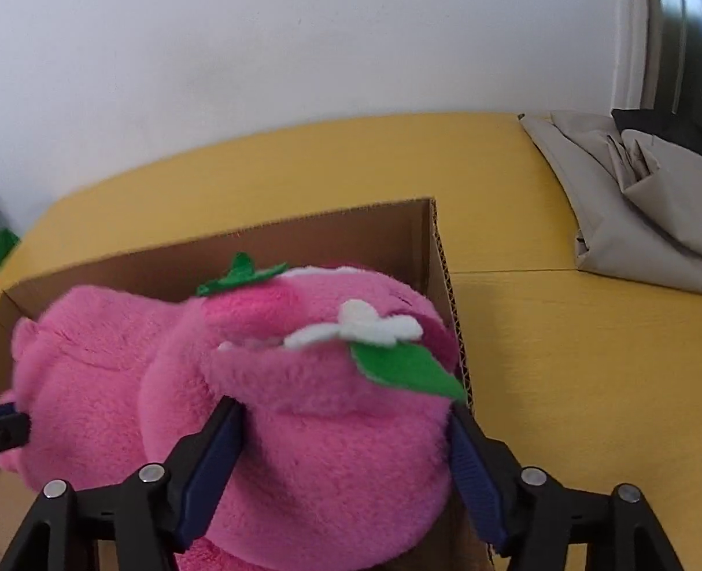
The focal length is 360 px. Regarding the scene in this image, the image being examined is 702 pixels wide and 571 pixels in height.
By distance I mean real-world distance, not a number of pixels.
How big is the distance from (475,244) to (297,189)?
22.4 cm

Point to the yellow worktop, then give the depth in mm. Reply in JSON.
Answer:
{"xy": [599, 371], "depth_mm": 199}

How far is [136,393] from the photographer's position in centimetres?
13.5

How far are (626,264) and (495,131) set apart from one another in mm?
313

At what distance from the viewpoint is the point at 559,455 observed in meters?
0.168

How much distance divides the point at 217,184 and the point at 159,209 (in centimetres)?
9.4

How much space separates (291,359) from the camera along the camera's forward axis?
10.0cm

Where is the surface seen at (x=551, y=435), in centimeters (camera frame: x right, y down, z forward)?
(12.3, 8.9, 17.8)

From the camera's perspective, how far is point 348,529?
0.299 ft

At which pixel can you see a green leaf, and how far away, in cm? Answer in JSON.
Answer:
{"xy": [402, 368], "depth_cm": 10.2}

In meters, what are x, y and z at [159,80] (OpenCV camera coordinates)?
(-0.344, -0.382, 0.506)

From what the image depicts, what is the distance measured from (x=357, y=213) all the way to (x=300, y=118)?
17.69 inches

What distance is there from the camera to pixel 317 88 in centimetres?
53.3

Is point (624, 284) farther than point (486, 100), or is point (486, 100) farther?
point (486, 100)

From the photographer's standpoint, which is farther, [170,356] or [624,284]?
[624,284]

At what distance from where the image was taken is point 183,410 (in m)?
0.109

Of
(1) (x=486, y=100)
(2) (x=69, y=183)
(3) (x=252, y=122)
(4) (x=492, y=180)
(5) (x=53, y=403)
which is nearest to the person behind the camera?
(5) (x=53, y=403)

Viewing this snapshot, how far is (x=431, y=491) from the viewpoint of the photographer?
96mm

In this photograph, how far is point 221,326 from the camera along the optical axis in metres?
0.115
